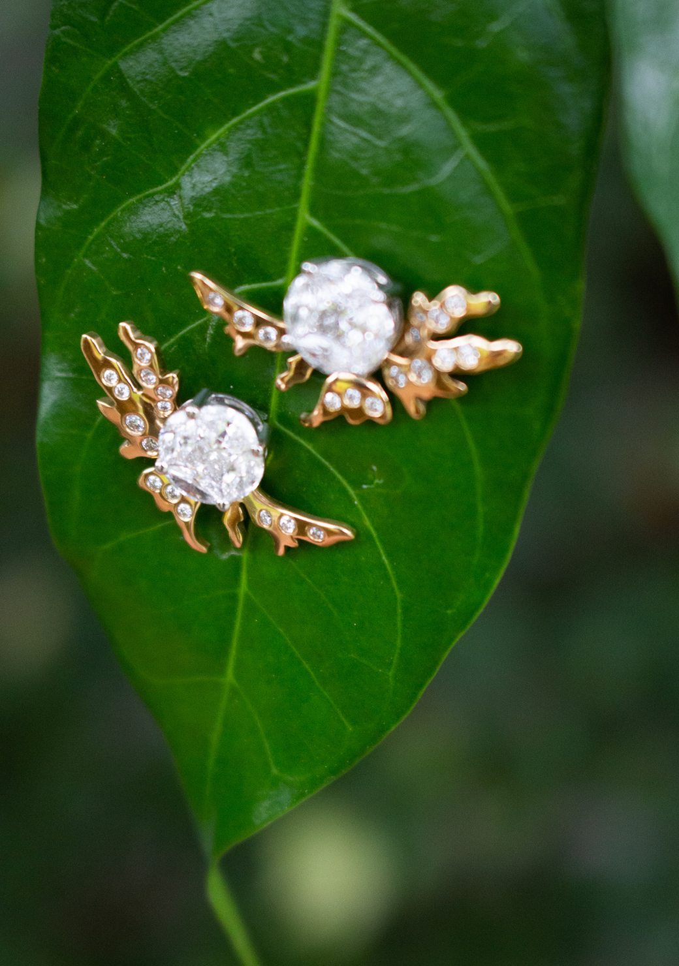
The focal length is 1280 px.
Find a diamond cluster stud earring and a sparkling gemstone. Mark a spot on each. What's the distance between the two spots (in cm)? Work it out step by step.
Diamond cluster stud earring: pixel (364, 339), depth ≈ 7.8 cm
Sparkling gemstone: pixel (341, 316), depth ≈ 7.7 cm
Gap across the image ≈ 0.2 cm
Depth gap = 7.8 − 7.7 = 0.1 cm
Straight-line distance = √(gap across the image² + depth gap²) = √(0.2² + 0.1²) = 0.2 cm
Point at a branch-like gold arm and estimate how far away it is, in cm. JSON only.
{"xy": [442, 356], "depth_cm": 7.5}
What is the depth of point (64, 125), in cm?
7.7
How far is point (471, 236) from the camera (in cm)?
7.3
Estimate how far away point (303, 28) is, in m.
0.073
